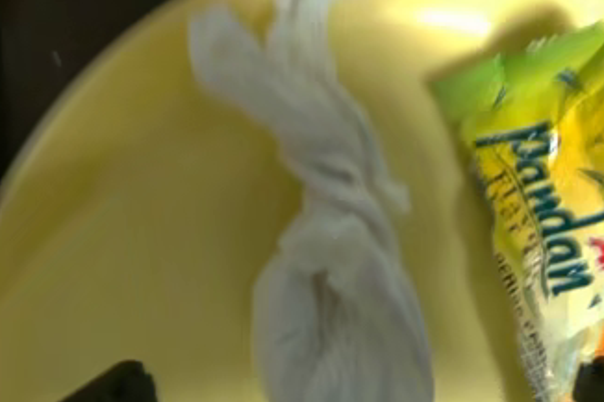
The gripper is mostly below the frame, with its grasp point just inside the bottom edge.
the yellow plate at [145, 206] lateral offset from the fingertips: left 4.5 centimeters
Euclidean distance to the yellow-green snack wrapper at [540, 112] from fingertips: 7.8 centimeters
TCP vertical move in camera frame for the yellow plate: up
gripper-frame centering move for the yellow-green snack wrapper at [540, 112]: right 4.2 centimeters and up 2.5 centimeters
